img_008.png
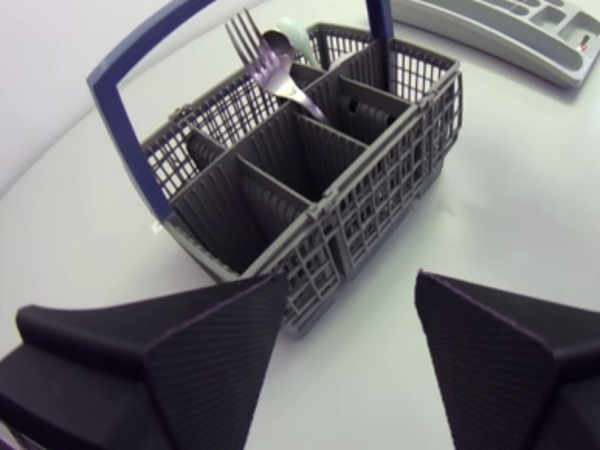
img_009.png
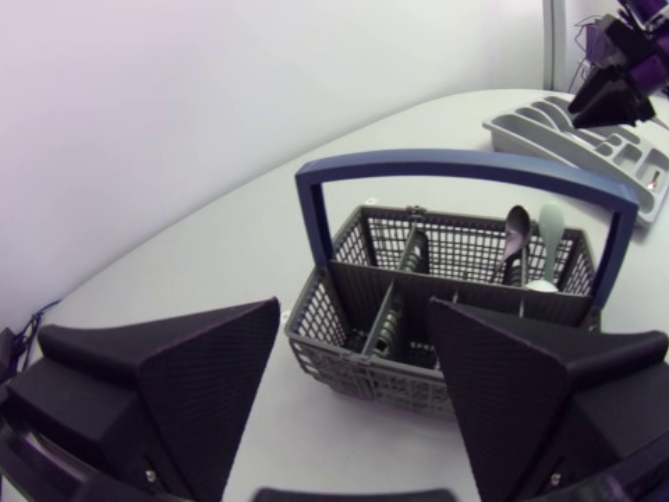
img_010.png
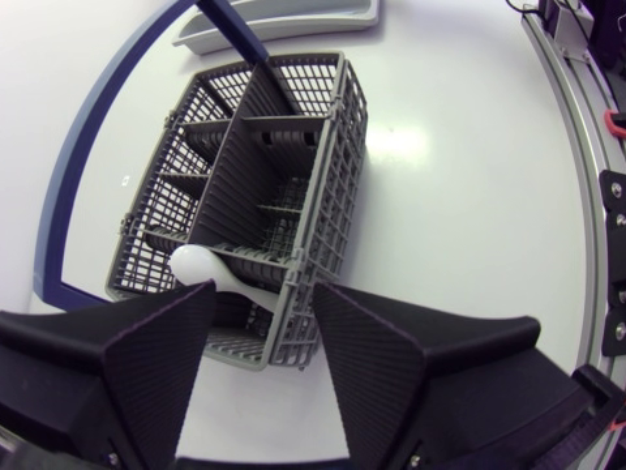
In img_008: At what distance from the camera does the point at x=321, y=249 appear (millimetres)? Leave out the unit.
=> 199
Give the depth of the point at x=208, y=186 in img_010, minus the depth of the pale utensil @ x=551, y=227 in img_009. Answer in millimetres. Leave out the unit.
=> -34
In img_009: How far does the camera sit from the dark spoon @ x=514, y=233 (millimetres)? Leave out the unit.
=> 229
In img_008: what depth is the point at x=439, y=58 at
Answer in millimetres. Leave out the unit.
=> 231
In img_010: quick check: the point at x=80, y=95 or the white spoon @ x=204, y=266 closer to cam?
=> white spoon @ x=204, y=266
